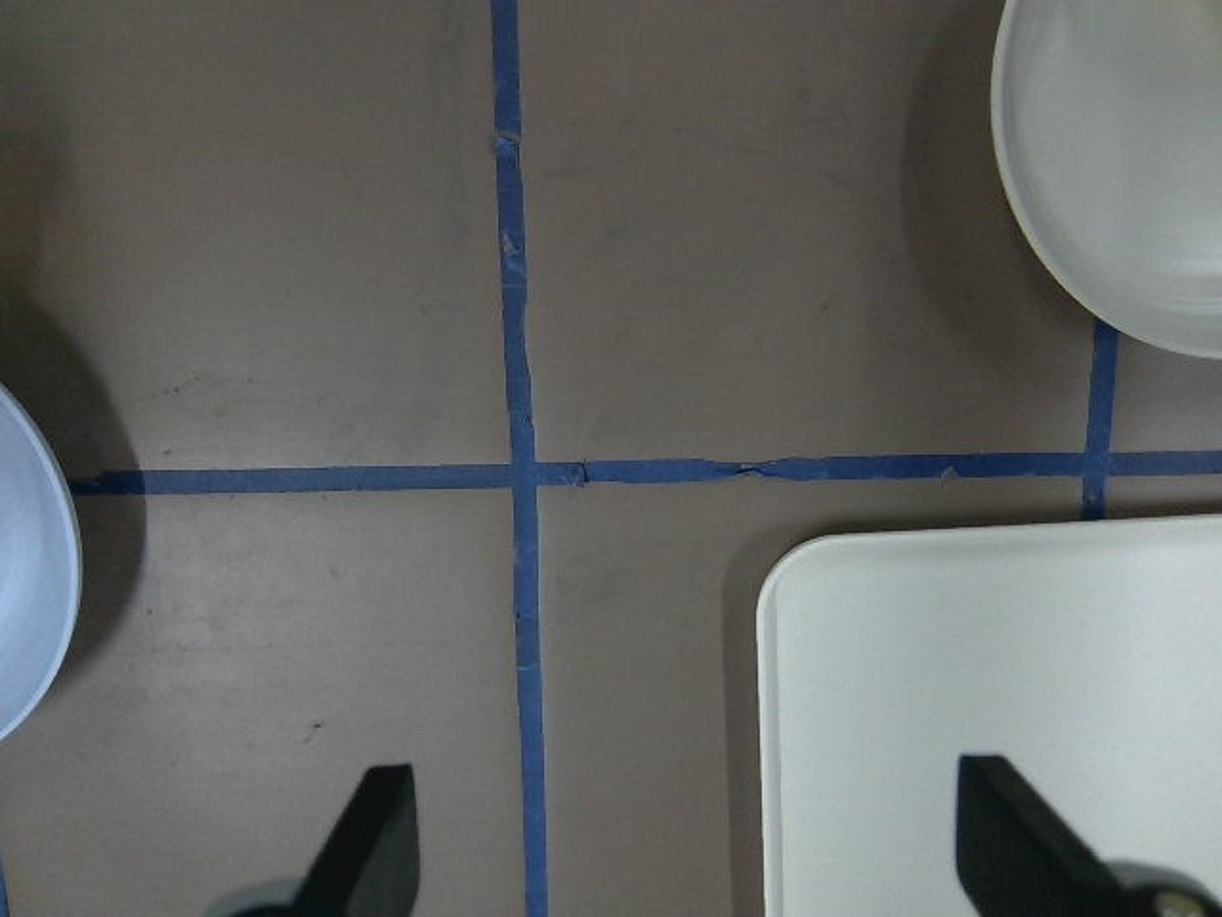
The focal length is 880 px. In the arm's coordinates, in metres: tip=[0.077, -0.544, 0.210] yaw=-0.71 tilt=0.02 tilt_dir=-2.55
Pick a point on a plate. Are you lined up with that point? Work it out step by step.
Plate: pixel (1104, 85)
Spot straight below the gripper: (648, 540)
Error right in the picture: about 0.176 m
Error up in the picture: about 0.177 m
Picture right, in the arm's axes = (cos(yaw), sin(yaw)) = (cos(-0.71), sin(-0.71)) = (0.758, -0.652)
Picture up, in the arm's axes = (-sin(yaw), cos(yaw)) = (0.652, 0.758)
Move = error right * picture right + error up * picture up = 0.176 * (0.758, -0.652) + 0.177 * (0.652, 0.758) = (0.249, 0.019) m
Target = tip + move = (0.077, -0.544) + (0.249, 0.019) = (0.326, -0.525) m
Length of the move = sqrt(0.249^2 + 0.019^2) = 0.250 m
Lined up (within 0.02 m)? 0.250 >= 0.02, so no
